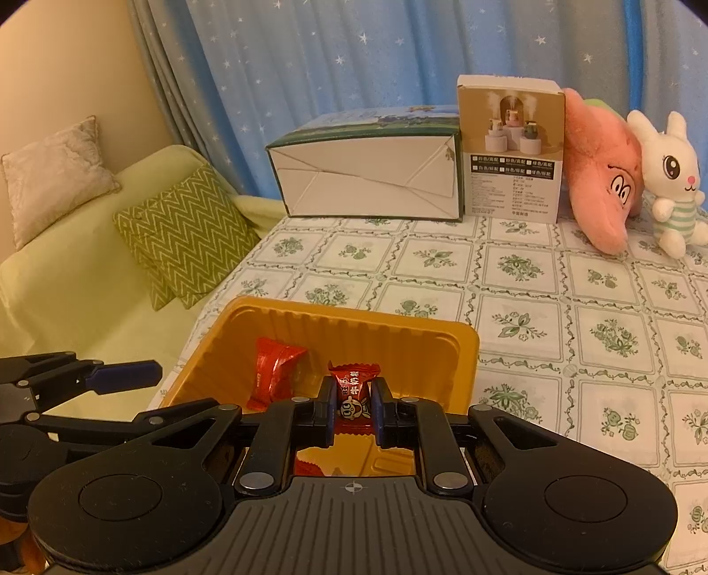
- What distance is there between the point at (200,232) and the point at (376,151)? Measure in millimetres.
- 797 mm
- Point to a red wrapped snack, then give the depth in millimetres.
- (275,372), 260 mm
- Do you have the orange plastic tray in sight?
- yes
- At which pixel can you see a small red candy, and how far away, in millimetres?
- (353,389), 131 mm
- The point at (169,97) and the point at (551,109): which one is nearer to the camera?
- the point at (551,109)
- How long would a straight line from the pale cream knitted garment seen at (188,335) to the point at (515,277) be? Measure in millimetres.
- I'd need a view that shows the pale cream knitted garment, and this one doesn't.
